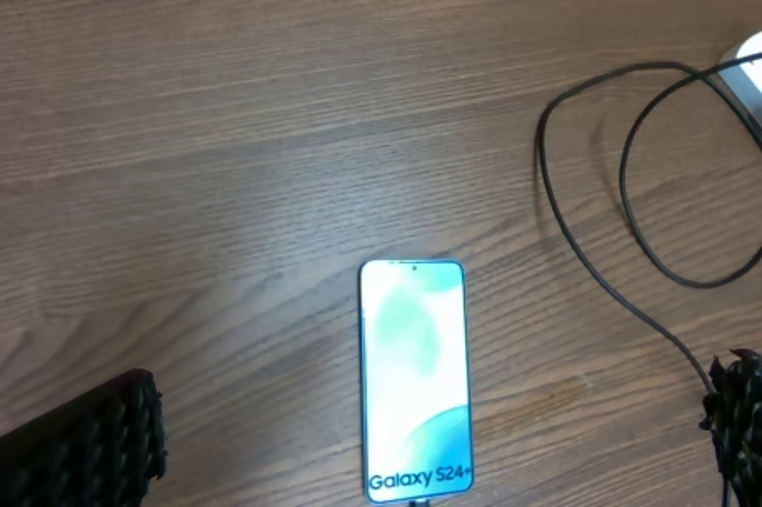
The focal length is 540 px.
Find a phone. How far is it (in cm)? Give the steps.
Pixel: (412, 291)
Edges: (362, 382), (467, 377)
Size in pixels = √((467 − 362)² + (382 − 377)²) = 105 px
Physical size ≈ 7.4 cm
Depth = focal length × physical size / size in pixels = 540 × 7.4 / 105 = 38.1 cm
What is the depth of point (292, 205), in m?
0.376
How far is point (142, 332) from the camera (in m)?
0.335
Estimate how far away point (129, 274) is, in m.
0.339
